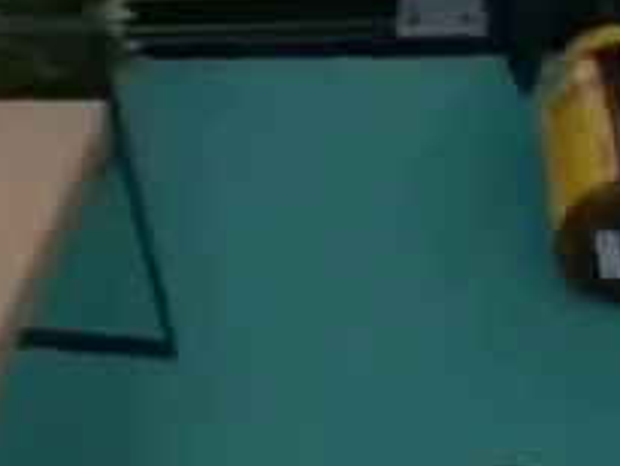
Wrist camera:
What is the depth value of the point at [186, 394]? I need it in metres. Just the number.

0.444

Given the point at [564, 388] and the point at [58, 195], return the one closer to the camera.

point at [58, 195]

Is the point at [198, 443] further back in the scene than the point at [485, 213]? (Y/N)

N

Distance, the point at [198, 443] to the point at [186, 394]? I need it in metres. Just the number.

0.028

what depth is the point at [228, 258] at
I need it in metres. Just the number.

0.507

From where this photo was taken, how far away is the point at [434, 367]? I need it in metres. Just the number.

0.450

